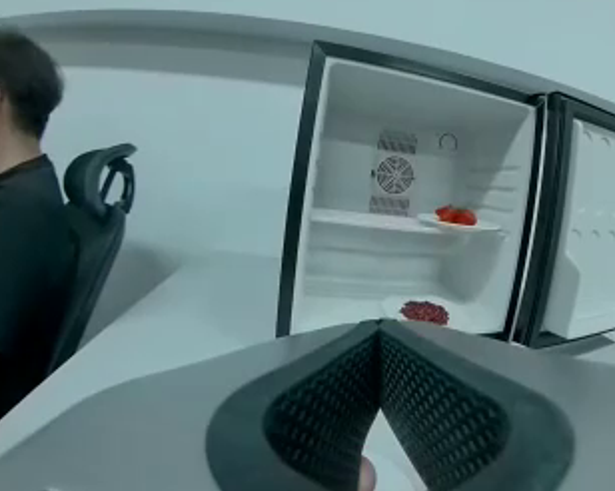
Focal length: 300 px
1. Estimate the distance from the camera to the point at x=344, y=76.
41.2 cm
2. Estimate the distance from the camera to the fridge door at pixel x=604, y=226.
40.9 cm
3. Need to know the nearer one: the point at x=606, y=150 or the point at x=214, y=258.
the point at x=606, y=150
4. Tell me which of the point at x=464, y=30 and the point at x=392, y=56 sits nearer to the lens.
the point at x=392, y=56
